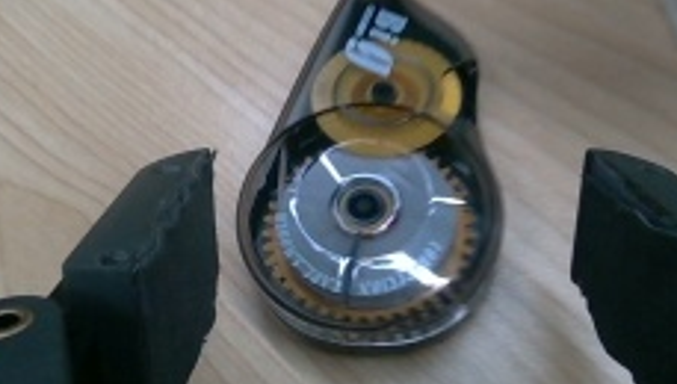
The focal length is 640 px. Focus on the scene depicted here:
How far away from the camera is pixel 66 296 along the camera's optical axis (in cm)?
6.8

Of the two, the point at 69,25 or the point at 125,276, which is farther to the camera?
the point at 69,25

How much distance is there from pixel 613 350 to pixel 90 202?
0.109 metres

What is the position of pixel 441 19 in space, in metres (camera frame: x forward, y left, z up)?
(0.145, -0.024, 0.040)

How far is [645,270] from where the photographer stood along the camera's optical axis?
0.079m

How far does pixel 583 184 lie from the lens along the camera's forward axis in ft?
0.307

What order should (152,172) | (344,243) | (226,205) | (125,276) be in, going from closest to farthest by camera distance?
1. (125,276)
2. (152,172)
3. (344,243)
4. (226,205)

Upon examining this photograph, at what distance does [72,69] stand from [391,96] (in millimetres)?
87

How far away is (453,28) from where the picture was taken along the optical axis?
144 millimetres

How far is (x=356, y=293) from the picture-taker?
11.2cm

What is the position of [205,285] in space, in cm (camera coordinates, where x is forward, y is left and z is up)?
(8.9, 1.8, -1.3)

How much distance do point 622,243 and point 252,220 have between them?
63 millimetres

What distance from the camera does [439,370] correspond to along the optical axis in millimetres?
117

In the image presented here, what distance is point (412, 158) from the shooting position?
0.124 meters

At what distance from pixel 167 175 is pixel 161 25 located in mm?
93

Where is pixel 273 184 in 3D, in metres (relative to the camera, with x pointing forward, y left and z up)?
(0.122, 0.012, 0.002)

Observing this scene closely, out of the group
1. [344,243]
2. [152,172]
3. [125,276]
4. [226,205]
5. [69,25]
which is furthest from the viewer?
[69,25]

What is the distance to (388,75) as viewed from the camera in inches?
5.23

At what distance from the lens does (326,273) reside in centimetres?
11.3

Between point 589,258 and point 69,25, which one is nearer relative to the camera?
point 589,258

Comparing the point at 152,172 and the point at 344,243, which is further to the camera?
the point at 344,243

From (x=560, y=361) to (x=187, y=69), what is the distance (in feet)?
0.352

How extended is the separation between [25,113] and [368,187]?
93 mm
